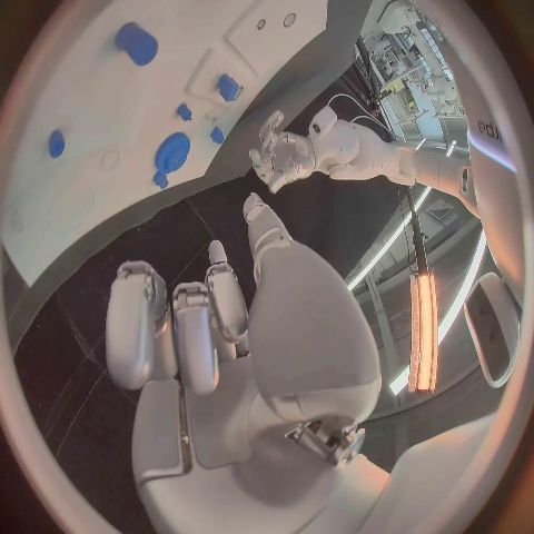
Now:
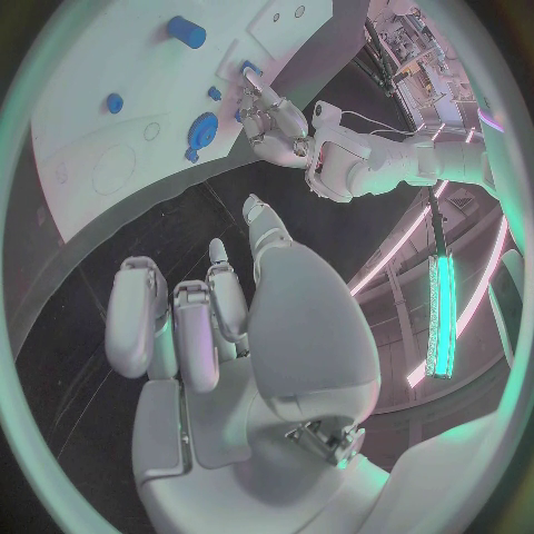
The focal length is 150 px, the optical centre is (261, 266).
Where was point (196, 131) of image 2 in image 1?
[164, 155]
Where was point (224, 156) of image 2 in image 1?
[199, 176]
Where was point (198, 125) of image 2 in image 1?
[166, 147]
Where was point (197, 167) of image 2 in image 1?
[168, 190]
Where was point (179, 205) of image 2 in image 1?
[156, 221]
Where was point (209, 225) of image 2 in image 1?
[187, 243]
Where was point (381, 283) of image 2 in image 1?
[361, 292]
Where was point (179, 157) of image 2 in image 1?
[146, 183]
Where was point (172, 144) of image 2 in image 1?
[137, 170]
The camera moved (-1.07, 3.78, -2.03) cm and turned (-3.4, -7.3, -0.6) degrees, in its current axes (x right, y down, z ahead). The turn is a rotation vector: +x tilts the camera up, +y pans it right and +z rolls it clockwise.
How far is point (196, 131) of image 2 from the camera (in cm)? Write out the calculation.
In image 1: (164, 155)
Lens distortion: too large to triangulate
Depth ≈ 19.1 cm
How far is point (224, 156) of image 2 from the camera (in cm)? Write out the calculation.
In image 1: (199, 176)
Lens distortion: too large to triangulate
Depth ≈ 36.4 cm
